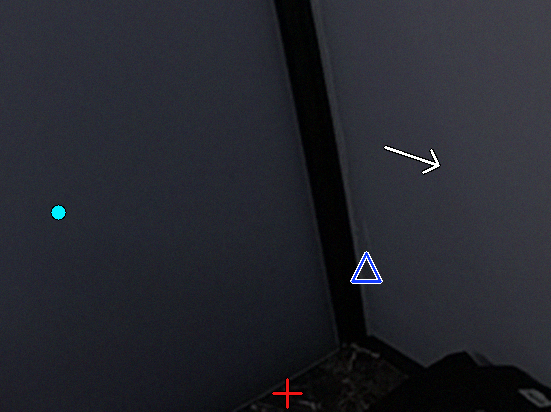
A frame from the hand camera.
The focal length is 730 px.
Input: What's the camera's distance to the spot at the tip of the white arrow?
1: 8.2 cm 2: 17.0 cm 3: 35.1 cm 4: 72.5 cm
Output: 4
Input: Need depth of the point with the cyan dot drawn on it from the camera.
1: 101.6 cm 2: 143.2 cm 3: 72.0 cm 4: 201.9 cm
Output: 3
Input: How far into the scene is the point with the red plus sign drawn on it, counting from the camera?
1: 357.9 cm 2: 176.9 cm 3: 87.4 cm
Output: 3
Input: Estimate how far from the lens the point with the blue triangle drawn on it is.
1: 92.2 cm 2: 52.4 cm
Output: 1
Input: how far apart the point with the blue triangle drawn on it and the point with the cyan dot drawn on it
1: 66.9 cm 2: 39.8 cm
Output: 2
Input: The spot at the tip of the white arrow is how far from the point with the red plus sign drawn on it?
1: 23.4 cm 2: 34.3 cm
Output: 2
